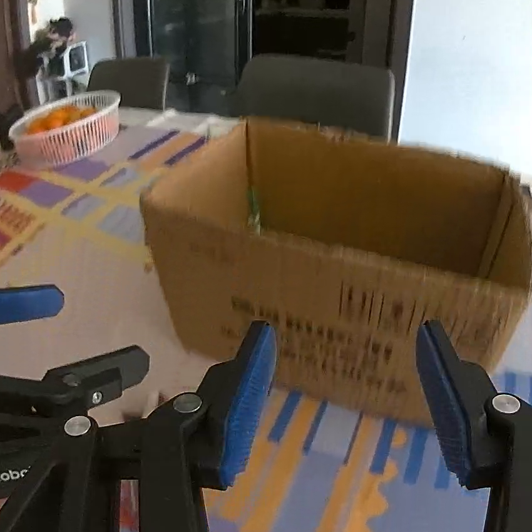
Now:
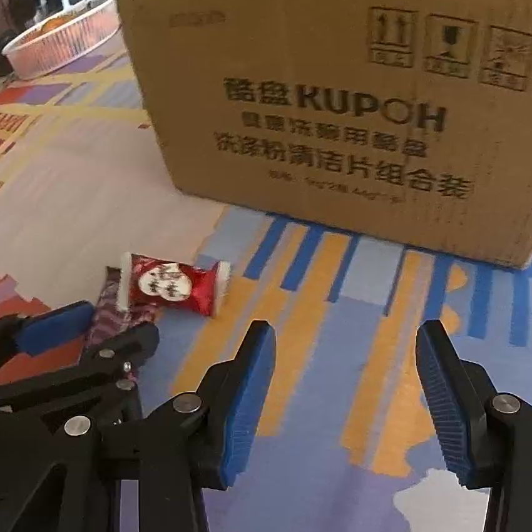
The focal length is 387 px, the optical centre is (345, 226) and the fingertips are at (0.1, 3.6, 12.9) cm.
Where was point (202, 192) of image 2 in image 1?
[202, 349]
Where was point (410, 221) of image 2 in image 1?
[365, 399]
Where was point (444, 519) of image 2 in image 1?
out of view
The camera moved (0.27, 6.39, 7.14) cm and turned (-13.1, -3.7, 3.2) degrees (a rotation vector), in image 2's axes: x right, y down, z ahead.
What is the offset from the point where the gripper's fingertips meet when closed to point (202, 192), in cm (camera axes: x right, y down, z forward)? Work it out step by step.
Match in image 1: (202, 349)
Lens distortion: too large to triangulate
Estimated depth ≈ 24.4 cm
Right of the camera ≈ -9.5 cm
Down from the camera ≈ -2.3 cm
Offset = (right, down, depth) - fingertips = (-9.5, -2.3, 24.4) - (0.1, 3.6, 12.9) = (-9.6, -5.9, 11.5) cm
Between the fingers? no
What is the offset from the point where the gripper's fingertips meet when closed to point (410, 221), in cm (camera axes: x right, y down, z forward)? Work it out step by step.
Match in image 1: (365, 399)
Lens distortion: too large to triangulate
Estimated depth ≈ 20.1 cm
Right of the camera = (x - centre x) · depth / focal length = (410 - 345) · 20.1 / 387 = 3.4 cm
Down from the camera = (y - centre y) · depth / focal length = (221 - 226) · 20.1 / 387 = -0.3 cm
Offset = (right, down, depth) - fingertips = (3.4, -0.3, 20.1) - (0.1, 3.6, 12.9) = (3.3, -3.9, 7.2) cm
Between the fingers? no
